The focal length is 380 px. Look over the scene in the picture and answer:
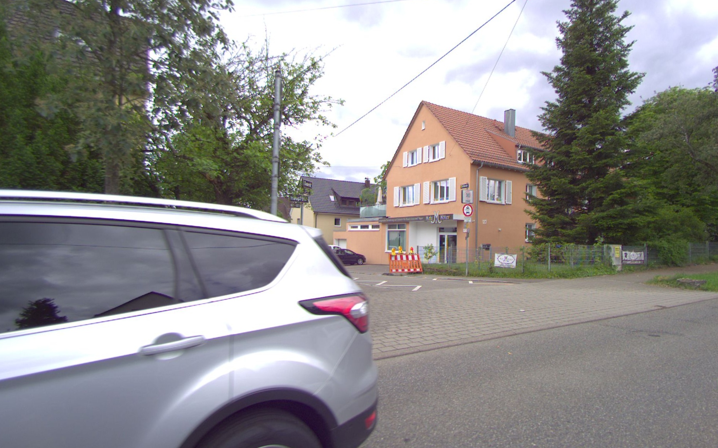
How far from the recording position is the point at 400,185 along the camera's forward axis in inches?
1274

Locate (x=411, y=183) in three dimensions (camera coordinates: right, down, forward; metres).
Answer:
(4.22, -3.06, 30.28)

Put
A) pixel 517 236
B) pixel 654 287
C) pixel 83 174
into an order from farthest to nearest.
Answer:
pixel 517 236 > pixel 654 287 > pixel 83 174

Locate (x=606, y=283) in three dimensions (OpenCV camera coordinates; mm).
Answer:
(7956, 1848, 12088)

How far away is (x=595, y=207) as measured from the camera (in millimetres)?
19154

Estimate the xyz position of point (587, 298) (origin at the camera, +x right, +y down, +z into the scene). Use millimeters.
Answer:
(5670, 1780, 9349)

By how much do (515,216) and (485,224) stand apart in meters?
3.23

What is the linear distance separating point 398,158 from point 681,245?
1962 cm

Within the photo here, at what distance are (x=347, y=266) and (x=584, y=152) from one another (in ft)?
67.4

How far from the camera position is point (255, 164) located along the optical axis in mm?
8259

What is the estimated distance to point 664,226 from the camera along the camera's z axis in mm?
23360

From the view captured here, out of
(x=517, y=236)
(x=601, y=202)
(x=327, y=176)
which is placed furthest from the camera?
(x=327, y=176)

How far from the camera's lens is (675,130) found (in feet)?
64.0

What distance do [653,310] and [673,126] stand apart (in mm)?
14122

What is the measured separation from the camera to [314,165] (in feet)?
38.9

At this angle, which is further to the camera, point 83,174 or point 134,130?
point 83,174

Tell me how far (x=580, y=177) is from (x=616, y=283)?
384 inches

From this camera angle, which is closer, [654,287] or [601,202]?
[654,287]

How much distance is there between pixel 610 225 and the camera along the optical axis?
59.9 ft

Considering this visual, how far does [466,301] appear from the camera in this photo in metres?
8.74

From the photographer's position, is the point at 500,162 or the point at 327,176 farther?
the point at 327,176

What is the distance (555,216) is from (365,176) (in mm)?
40103

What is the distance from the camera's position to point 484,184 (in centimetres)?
2615
